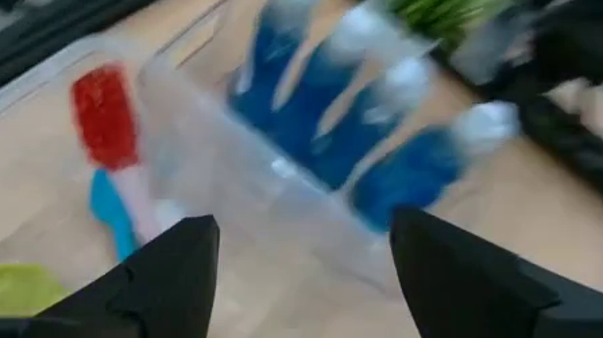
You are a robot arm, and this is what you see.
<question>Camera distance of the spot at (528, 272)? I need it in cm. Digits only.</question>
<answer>7.3</answer>
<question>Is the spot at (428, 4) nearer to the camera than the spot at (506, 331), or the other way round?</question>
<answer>spot at (506, 331)</answer>
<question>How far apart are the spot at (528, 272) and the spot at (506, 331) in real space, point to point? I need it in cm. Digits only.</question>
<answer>1.1</answer>
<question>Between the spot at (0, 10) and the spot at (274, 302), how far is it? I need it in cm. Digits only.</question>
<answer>145.6</answer>
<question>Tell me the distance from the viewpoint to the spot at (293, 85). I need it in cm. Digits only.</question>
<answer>35.5</answer>
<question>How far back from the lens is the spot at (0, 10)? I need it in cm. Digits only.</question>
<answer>128.3</answer>
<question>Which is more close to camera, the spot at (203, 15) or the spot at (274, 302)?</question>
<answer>spot at (274, 302)</answer>
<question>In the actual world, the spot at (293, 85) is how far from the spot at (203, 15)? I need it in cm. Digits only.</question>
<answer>17.4</answer>
